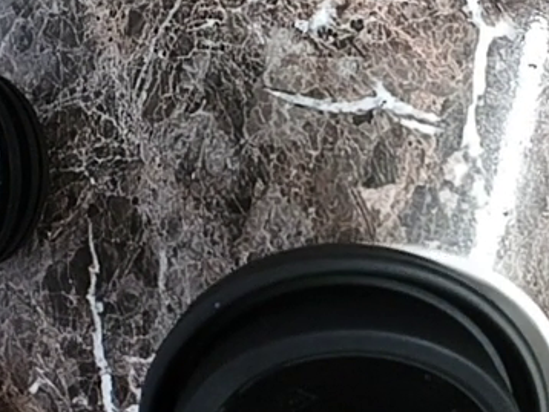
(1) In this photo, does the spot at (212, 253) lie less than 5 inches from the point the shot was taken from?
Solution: no
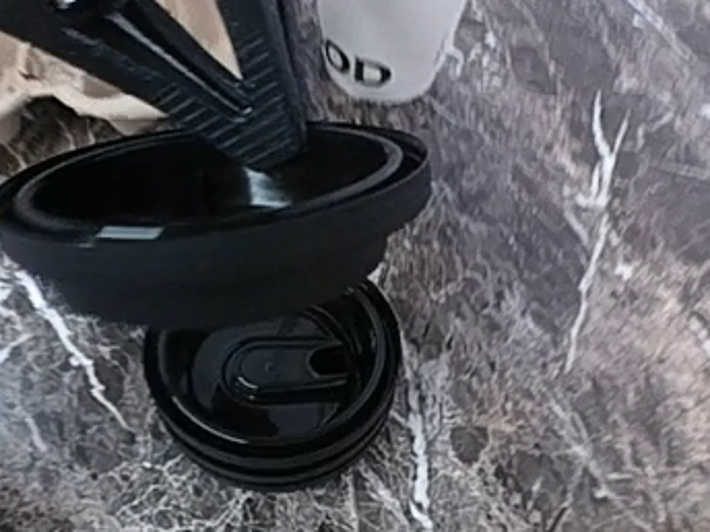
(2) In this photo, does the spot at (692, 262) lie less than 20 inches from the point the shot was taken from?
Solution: yes
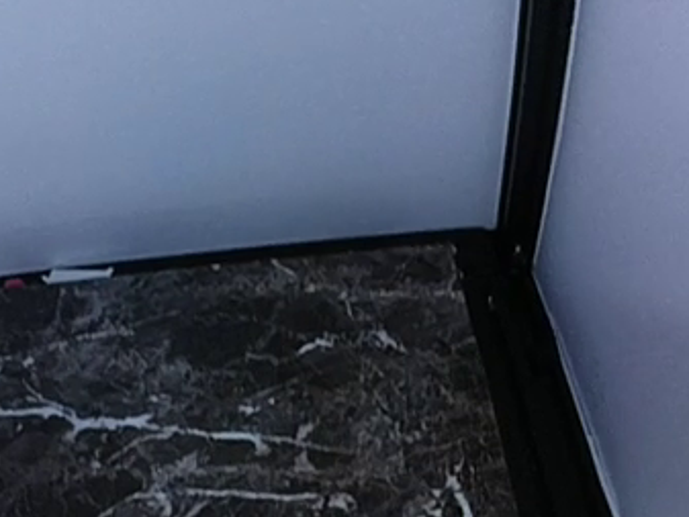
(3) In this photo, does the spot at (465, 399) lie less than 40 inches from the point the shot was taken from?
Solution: yes
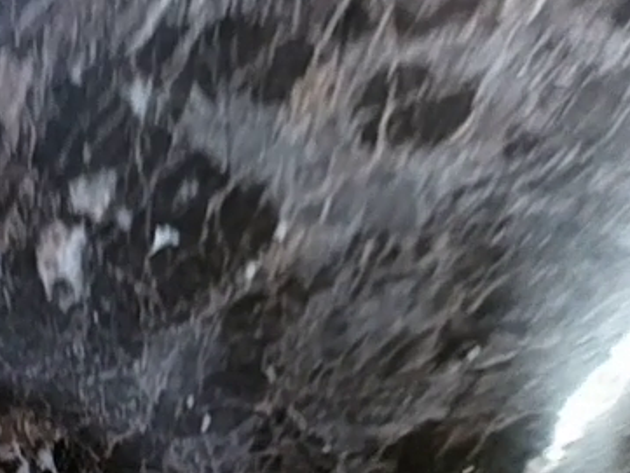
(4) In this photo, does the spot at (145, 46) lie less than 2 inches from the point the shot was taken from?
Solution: no
